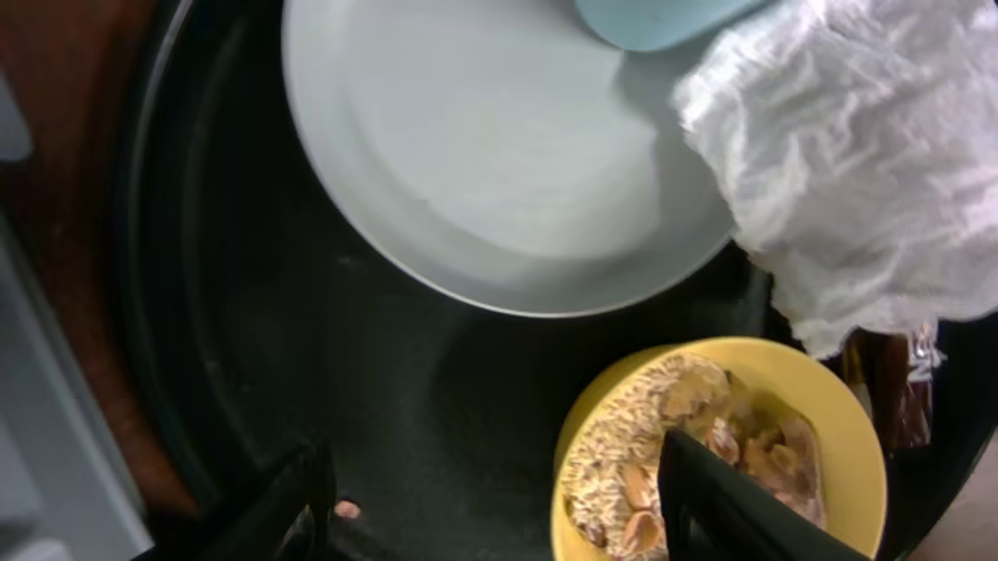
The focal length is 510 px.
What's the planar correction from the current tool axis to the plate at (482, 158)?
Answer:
0.2 in to the left, 1.1 in up
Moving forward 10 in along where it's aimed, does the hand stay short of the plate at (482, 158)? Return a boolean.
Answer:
false
